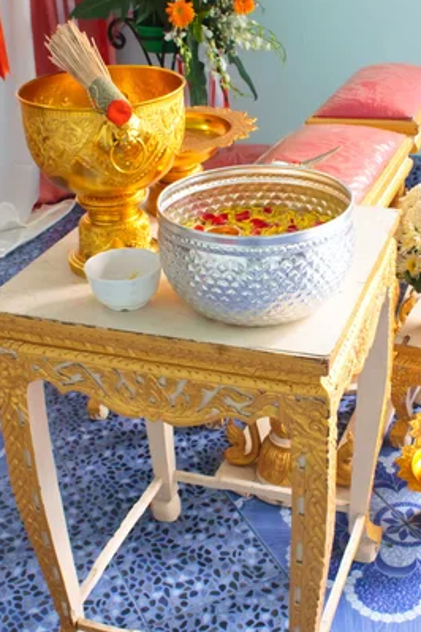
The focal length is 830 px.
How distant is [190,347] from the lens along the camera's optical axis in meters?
0.94

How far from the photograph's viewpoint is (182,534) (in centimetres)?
164

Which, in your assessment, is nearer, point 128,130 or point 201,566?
point 128,130

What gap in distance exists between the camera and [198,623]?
1.44 meters

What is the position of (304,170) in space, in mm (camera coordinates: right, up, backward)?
(123, 190, -1067)

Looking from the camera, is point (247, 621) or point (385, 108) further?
point (385, 108)

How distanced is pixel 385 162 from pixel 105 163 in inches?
36.8

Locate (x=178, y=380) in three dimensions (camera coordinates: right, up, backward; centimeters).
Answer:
(-4, -8, -99)

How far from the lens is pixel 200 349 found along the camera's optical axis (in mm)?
940

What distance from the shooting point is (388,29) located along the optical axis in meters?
2.82

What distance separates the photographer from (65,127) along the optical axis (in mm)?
1006

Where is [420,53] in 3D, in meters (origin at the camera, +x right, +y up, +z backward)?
(0.73, 0.92, -2.81)

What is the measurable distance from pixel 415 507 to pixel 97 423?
2.47ft

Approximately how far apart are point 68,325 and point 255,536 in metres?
0.79

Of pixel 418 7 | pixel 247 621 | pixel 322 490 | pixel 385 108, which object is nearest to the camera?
pixel 322 490

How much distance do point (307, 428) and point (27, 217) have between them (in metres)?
2.21

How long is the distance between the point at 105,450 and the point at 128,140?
3.33 feet

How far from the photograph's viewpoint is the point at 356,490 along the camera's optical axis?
150cm

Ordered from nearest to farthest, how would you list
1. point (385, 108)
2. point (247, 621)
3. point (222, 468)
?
1. point (247, 621)
2. point (222, 468)
3. point (385, 108)

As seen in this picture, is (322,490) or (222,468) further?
(222,468)

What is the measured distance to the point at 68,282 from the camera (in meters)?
1.09

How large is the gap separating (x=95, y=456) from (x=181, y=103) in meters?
0.99

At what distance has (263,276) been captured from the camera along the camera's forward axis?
0.89 meters
